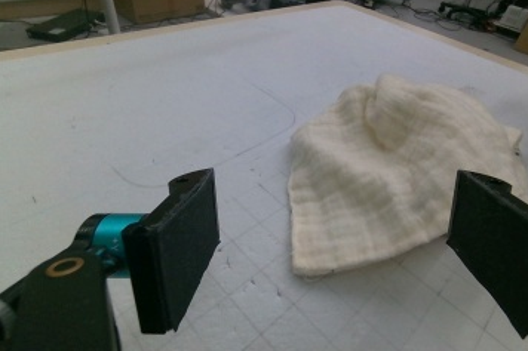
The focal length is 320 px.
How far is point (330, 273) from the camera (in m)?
0.167
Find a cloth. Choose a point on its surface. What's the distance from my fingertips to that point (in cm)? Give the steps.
Where the fingertips would meet: at (330, 194), depth ≈ 11.4 cm
Cloth: at (381, 151), depth ≈ 20.1 cm
Forward = object depth - fingertip depth = 20.1 - 11.4 = 8.7 cm
Right of the fingertips ≈ 4.0 cm
Down from the fingertips ≈ -2.1 cm
Straight-line distance = √(forward² + right² + down²) = √(8.7² + 4.0² + (-2.1)²) = 9.8 cm
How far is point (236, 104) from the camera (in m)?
0.279
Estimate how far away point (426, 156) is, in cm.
17.8
